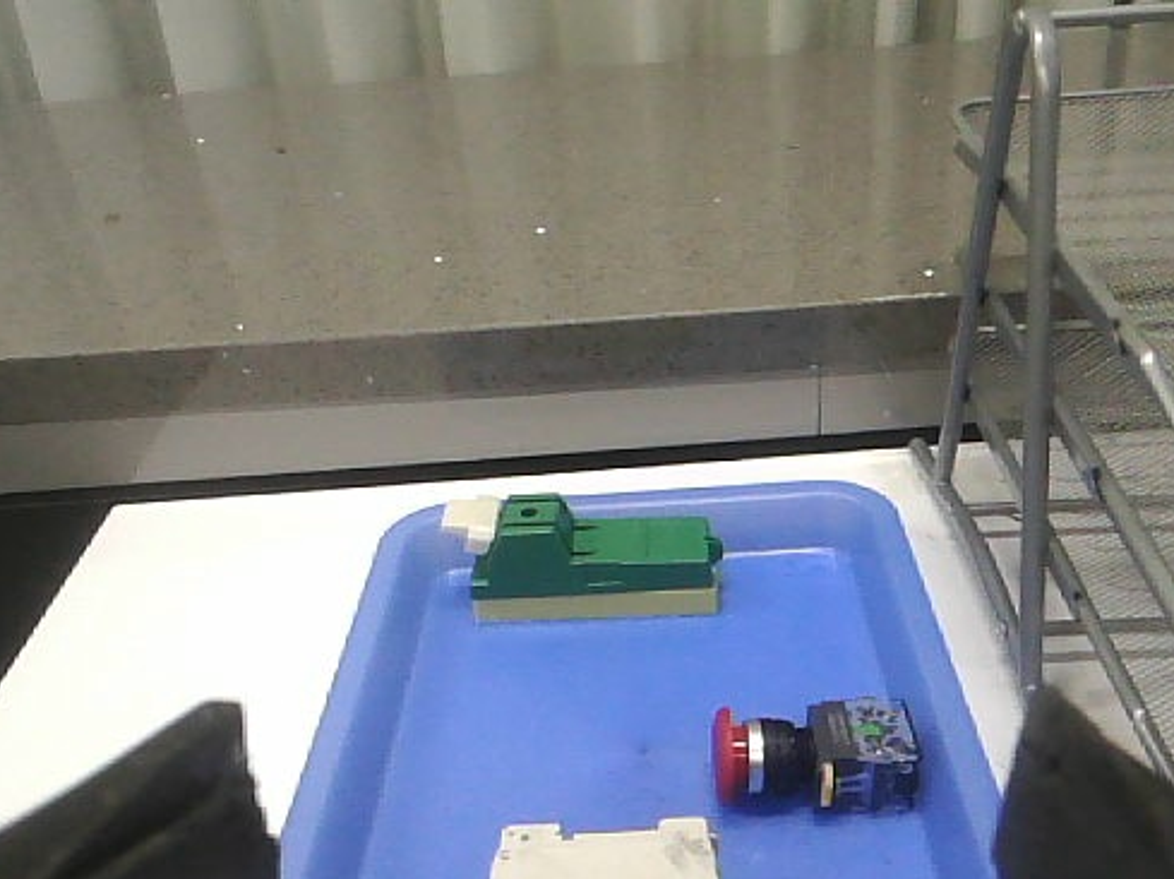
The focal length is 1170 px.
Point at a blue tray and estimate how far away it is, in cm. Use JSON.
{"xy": [462, 726], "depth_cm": 51.3}
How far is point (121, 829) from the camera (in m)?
0.083
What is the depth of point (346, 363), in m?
0.655
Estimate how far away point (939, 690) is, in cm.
47.0
